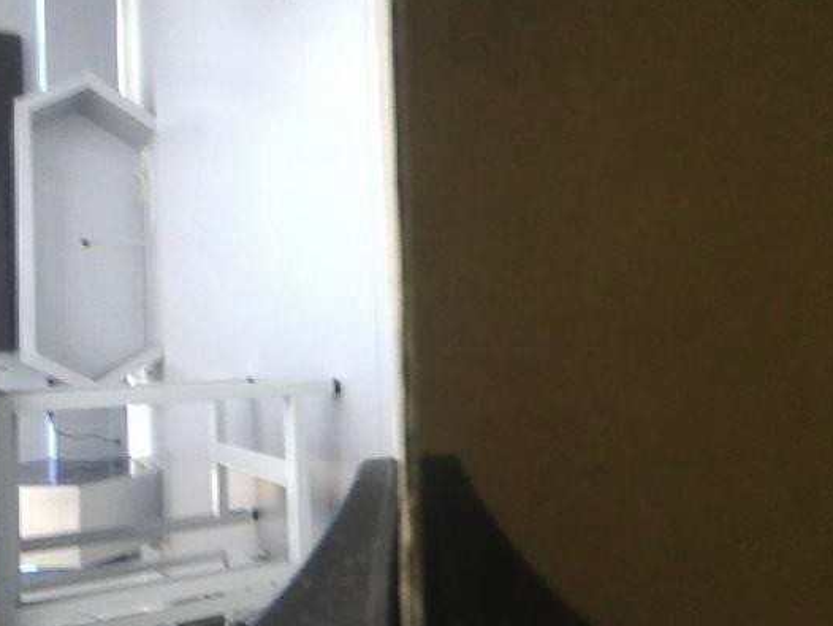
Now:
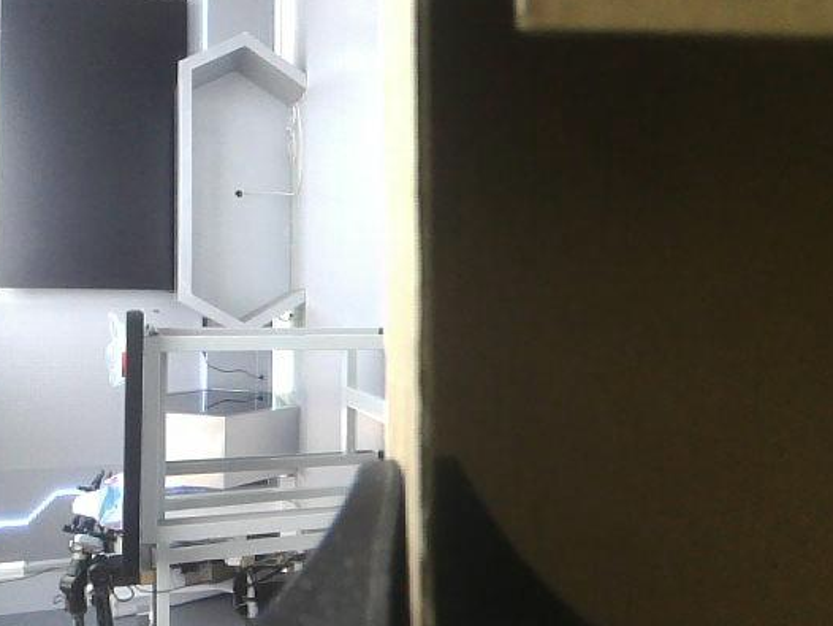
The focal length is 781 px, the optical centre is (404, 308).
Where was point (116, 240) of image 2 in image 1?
out of view
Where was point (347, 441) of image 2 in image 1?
[219, 502]
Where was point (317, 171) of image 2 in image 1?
[172, 218]
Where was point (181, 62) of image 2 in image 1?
[17, 103]
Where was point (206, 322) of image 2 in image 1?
[53, 383]
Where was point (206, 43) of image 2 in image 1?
[44, 83]
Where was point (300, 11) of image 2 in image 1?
[145, 57]
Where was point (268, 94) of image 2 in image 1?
[114, 137]
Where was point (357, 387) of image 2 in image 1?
[228, 442]
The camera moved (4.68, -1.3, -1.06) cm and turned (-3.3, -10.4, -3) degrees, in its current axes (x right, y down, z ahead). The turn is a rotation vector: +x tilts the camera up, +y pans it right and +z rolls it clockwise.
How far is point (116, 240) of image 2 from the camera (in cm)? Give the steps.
In image 1: out of view, so can't triangulate
Estimated depth ≈ 482.7 cm
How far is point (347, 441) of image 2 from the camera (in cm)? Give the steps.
In image 1: (219, 502)
Lens distortion: small
Without the rotation = (219, 502) rotated by (3.3, 10.4, 3) degrees = (357, 444)
Parallax in x = 357 - 347 = 10 px
Pixels from centre = 357 - 404 = -47 px
Depth = (focal length * move right - pixels from centre * move ahead) / parallax = (781 * 4.68 - (-47) * (-1.06)) / 10 = (3655.08 - 49.82) / 10 = 3605.26 / 10 = 360.5 cm
